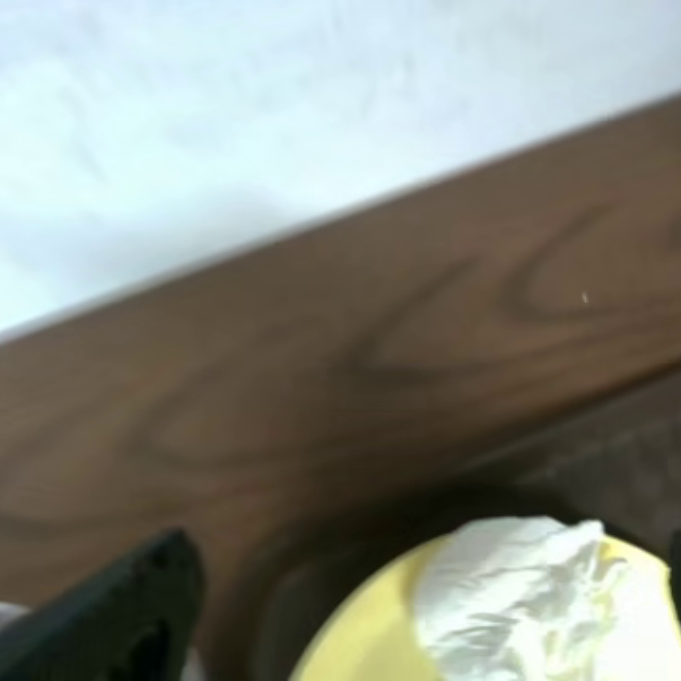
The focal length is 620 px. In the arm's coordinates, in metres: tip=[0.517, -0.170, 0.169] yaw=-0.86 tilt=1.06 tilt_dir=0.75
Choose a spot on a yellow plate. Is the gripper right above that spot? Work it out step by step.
Yellow plate: pixel (364, 649)
Going straight down, the gripper lands at: (456, 677)
Offset right in the picture ≈ -0.035 m
Offset up in the picture ≈ 0.009 m
Picture right, in the arm's axes = (cos(yaw), sin(yaw)) = (cos(-0.86), sin(-0.86)) = (0.652, -0.758)
Picture up, in the arm's axes = (-sin(yaw), cos(yaw)) = (0.758, 0.652)
Move = offset right × picture right + offset up × picture up = -0.035 × (0.652, -0.758) + 0.009 × (0.758, 0.652) = (-0.016, 0.032) m
New position = tip + move = (0.517, -0.170) + (-0.016, 0.032) = (0.501, -0.138) m
Distance to move = √((-0.016)² + 0.032²) = 0.036 m
Lined up (within 0.02 m)? 0.036 ≥ 0.02, so no
